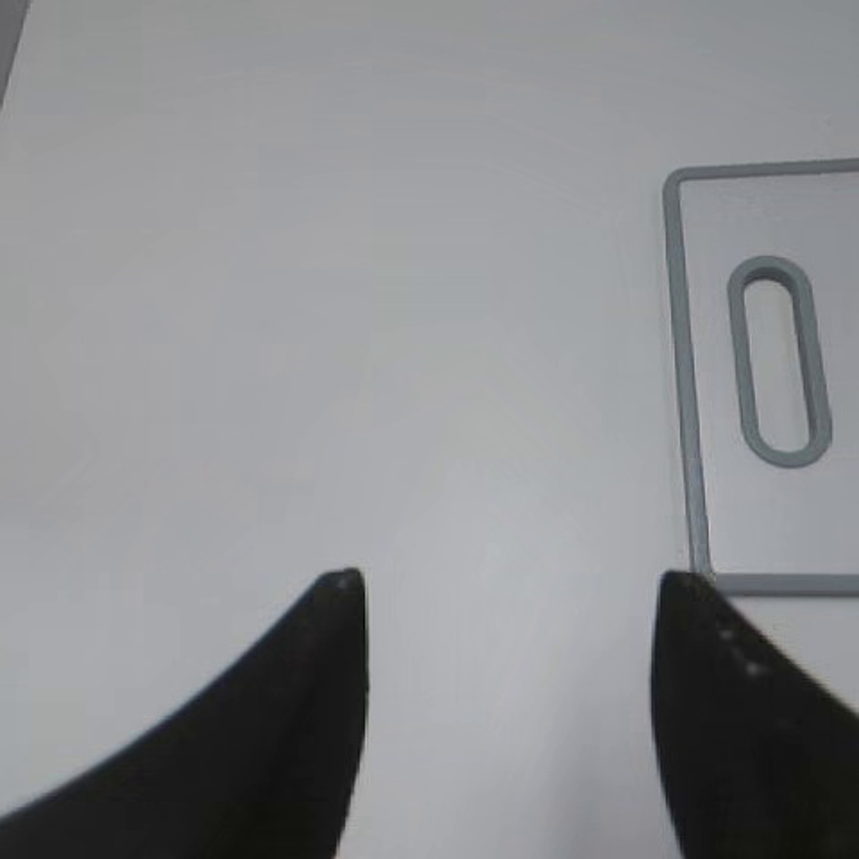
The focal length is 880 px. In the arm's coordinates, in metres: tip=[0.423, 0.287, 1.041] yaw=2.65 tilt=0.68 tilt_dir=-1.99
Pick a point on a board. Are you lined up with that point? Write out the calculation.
Board: pixel (688, 396)
Spot straight below the gripper: (532, 681)
Gap right in the image ≈ 0.075 m
Gap up in the image ≈ 0.131 m
Image right, in the arm's axes = (cos(yaw), sin(yaw)) = (cos(2.65), sin(2.65)) = (-0.882, 0.472)
Image up, in the arm's axes = (-sin(yaw), cos(yaw)) = (-0.472, -0.882)
Move = gap right × image right + gap up × image up = 0.075 × (-0.882, 0.472) + 0.131 × (-0.472, -0.882) = (-0.128, -0.080) m
Goal = tip + move = (0.423, 0.287) + (-0.128, -0.080) = (0.295, 0.207) m
Length of the move = √((-0.128)² + (-0.080)²) = 0.151 m
Lined up (within 0.02 m)? 0.151 ≥ 0.02, so no
